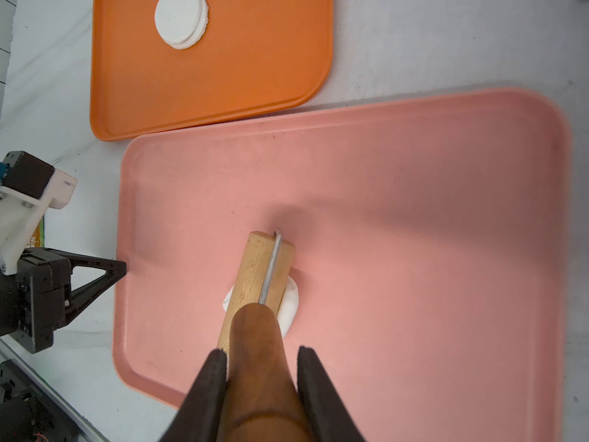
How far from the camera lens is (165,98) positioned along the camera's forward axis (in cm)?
26.0

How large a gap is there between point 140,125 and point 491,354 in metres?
0.37

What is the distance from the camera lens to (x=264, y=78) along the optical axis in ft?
0.75

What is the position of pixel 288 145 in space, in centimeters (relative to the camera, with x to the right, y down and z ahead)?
(-0.7, -6.3, 22.1)

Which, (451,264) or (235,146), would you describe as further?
(235,146)

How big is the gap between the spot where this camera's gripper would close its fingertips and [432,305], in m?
0.14

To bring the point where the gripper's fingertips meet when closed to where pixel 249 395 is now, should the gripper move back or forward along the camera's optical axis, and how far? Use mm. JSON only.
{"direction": "back", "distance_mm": 31}

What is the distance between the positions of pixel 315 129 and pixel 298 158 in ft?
0.09

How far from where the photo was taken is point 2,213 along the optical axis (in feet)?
0.55

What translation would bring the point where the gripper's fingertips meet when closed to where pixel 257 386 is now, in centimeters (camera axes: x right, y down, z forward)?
(0.1, -0.8, -2.8)

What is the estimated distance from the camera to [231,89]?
23.8cm

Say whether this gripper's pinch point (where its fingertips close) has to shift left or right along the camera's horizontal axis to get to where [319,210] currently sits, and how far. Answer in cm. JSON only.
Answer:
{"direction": "right", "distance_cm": 3.1}

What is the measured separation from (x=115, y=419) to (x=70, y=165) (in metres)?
0.31

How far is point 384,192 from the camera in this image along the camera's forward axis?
200 mm

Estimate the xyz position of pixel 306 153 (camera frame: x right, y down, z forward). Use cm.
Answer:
(0.8, -5.5, 21.7)

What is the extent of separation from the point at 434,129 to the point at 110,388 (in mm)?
421

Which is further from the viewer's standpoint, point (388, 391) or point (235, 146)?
point (235, 146)

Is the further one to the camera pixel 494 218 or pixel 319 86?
pixel 319 86

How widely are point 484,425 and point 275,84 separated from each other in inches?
11.23

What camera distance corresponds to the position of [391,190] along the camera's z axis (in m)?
0.20

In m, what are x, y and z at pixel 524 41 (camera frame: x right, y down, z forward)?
(0.148, -0.110, 0.182)

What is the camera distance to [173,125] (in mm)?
256

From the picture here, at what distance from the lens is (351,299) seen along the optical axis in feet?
0.67

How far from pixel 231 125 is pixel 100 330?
0.944ft

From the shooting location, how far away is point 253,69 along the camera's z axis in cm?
23.2
